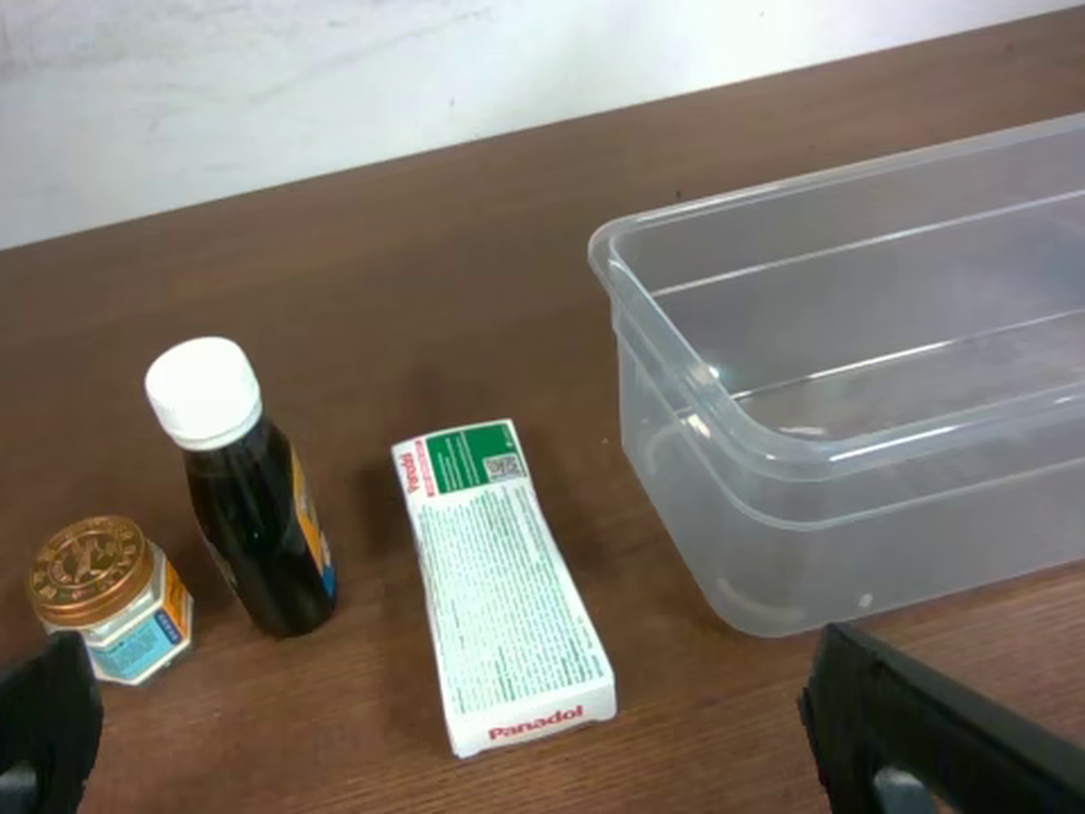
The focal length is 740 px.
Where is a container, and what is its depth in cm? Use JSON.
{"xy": [896, 317], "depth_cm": 32.5}
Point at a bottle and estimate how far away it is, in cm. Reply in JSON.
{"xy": [242, 464], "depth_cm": 22.0}
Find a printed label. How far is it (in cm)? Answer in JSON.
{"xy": [308, 521], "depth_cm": 25.2}
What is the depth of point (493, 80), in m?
0.583
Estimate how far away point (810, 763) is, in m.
0.217
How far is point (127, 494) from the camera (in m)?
0.340
